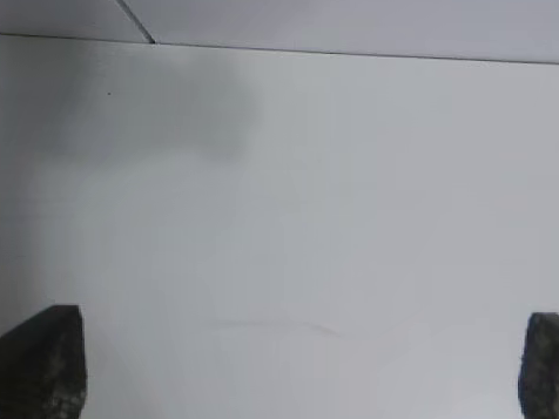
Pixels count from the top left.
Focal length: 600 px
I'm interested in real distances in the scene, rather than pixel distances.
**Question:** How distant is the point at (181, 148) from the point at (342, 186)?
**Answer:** 11.0 cm

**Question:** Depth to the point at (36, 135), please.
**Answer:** 40.6 cm

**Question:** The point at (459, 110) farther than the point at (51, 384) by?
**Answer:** 29.1 cm

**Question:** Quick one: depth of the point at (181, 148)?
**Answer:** 40.5 cm

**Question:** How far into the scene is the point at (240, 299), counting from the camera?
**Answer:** 39.4 cm

